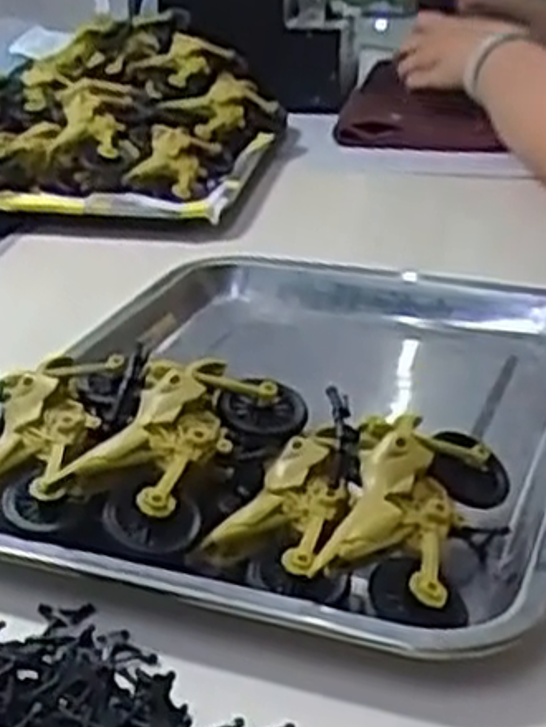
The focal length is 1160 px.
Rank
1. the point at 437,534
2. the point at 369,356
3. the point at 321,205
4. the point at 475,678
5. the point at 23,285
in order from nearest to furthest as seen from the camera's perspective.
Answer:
the point at 475,678 < the point at 437,534 < the point at 369,356 < the point at 23,285 < the point at 321,205

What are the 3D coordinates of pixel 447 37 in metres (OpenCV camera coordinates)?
(0.161, -0.302, 1.151)

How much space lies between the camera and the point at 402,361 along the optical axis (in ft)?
2.21

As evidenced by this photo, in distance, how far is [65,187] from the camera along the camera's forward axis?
88.9 centimetres

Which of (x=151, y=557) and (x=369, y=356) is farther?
(x=369, y=356)

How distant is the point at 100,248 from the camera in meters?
0.85

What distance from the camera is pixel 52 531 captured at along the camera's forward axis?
1.424 ft

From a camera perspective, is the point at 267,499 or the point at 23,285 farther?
the point at 23,285

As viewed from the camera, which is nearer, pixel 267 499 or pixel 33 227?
pixel 267 499

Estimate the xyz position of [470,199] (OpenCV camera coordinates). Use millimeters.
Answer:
(168, -139, 1043)

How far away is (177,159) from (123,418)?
1.491 ft

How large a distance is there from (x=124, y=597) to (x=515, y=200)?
69.9 centimetres

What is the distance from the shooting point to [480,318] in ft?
2.27

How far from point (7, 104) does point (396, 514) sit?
636mm

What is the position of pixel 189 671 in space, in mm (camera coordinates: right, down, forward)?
(-29, 107, 396)

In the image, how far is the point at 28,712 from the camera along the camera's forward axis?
352 mm

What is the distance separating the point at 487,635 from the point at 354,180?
0.72m

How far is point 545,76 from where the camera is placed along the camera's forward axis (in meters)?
0.98

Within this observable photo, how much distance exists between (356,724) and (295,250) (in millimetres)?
786

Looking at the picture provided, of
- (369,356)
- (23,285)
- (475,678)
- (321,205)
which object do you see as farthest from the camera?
(321,205)

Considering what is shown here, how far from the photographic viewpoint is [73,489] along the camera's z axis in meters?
0.45

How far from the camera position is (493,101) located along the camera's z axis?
1030 mm

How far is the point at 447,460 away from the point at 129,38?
759 millimetres
